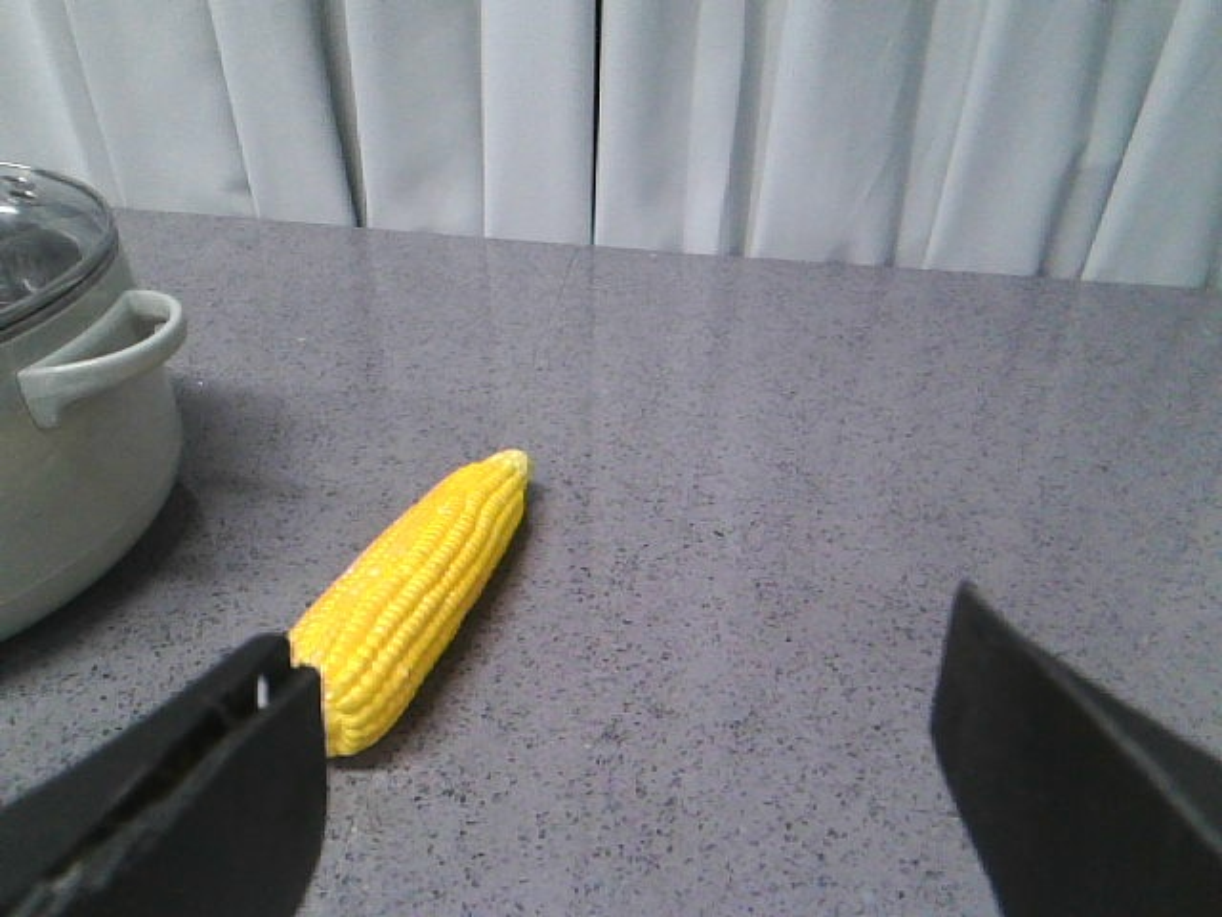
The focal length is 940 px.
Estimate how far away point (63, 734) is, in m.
0.36
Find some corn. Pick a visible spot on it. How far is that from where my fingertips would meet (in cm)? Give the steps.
Where the fingertips would meet: at (628, 694), depth ≈ 11.7 cm
Corn: at (413, 591), depth ≈ 36.5 cm
Forward = object depth - fingertip depth = 36.5 - 11.7 = 24.8 cm
Right of the fingertips ≈ -7.7 cm
Down from the fingertips ≈ 2.8 cm
Straight-line distance = √(forward² + right² + down²) = √(24.8² + (-7.7)² + 2.8²) = 26.1 cm
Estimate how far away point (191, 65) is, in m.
0.73
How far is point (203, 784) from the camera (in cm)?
8.7
